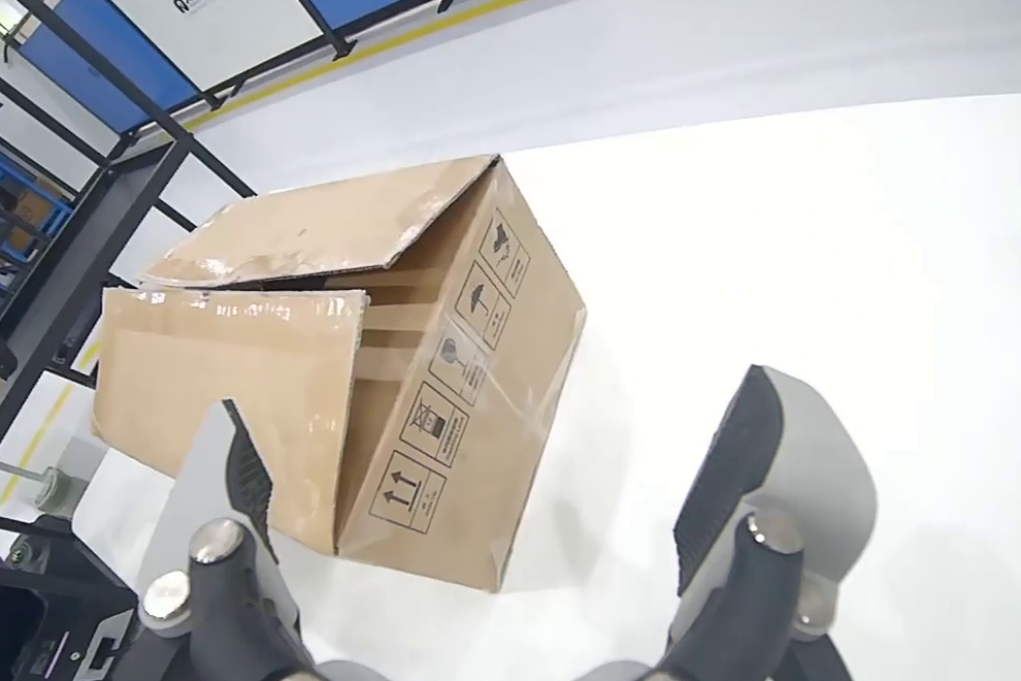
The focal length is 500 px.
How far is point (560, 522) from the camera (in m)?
0.347
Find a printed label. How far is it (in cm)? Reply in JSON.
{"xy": [408, 492], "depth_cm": 26.3}
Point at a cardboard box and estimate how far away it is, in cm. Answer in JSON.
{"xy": [418, 394], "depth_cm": 26.2}
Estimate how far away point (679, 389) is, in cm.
35.3
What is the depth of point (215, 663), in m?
0.064
